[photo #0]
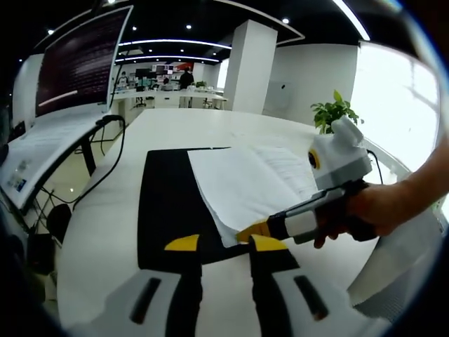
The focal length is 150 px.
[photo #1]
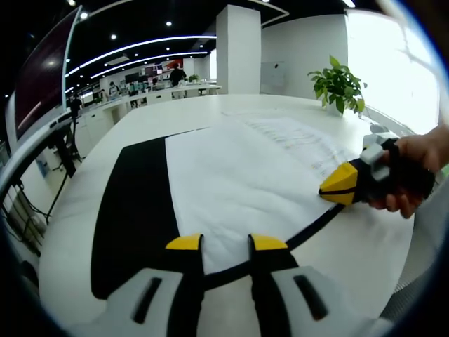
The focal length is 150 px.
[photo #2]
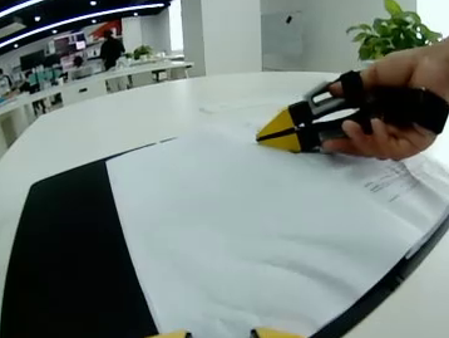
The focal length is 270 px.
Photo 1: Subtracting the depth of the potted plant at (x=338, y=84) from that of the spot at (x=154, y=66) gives 2.961 m.
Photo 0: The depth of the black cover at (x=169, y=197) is 0.241 m.
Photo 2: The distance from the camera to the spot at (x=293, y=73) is 1.113 m.
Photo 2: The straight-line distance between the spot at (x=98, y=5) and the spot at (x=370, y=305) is 6.990 m.
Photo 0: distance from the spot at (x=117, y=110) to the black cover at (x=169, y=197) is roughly 2.696 m
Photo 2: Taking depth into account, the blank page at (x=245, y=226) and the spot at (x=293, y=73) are 1.084 m apart.
